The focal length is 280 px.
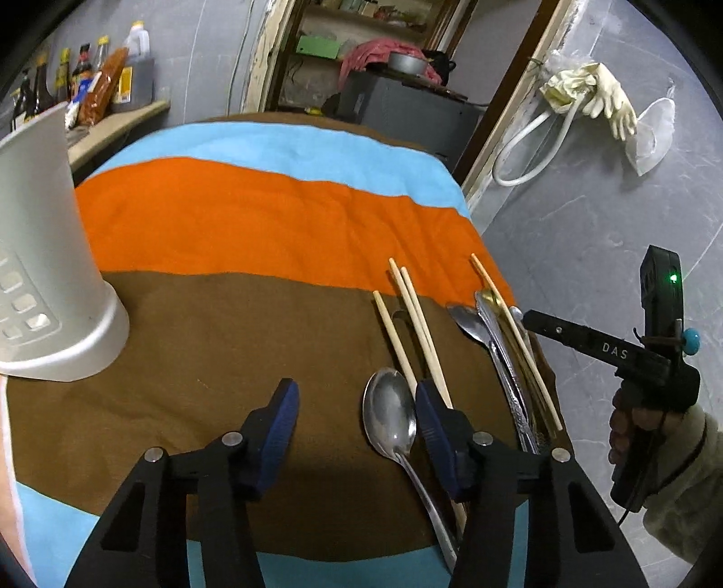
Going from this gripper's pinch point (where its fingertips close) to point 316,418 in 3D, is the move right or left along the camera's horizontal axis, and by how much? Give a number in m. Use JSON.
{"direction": "left", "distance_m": 0.019}

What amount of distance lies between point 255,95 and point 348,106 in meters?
0.696

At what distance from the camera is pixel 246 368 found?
134mm

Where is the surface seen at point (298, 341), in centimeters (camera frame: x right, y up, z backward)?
(-3.3, -1.4, -15.3)

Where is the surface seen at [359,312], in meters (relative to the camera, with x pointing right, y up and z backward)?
(0.001, 0.002, -0.179)

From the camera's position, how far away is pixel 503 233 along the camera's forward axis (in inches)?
32.20

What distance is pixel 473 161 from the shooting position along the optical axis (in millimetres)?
757

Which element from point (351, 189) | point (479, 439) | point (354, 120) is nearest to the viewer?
point (479, 439)

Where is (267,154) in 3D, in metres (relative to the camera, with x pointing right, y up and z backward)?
(-0.104, 0.187, -0.272)

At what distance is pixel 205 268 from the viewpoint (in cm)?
16.4

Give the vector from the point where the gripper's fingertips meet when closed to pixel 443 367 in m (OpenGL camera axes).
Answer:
(0.055, 0.001, -0.040)

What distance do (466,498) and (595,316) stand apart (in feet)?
2.287

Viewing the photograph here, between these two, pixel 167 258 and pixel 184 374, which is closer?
pixel 184 374

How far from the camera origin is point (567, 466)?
0.180ft

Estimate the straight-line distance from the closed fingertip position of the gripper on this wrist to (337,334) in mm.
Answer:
42

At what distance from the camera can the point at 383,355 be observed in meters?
0.164

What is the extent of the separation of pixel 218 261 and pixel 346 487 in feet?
0.520

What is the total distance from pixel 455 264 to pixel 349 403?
18.6 cm

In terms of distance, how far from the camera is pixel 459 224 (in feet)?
1.018

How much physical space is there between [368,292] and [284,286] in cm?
5.8

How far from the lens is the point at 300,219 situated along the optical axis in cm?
22.1

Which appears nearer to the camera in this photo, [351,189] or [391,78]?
[351,189]

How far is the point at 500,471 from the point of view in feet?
0.198

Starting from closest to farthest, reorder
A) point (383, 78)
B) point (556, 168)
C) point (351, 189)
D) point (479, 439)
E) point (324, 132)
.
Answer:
point (479, 439)
point (351, 189)
point (324, 132)
point (556, 168)
point (383, 78)

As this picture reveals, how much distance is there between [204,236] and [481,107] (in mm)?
1274

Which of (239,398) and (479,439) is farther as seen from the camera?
(239,398)

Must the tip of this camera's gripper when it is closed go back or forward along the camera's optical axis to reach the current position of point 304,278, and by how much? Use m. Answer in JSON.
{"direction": "forward", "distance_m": 0.053}
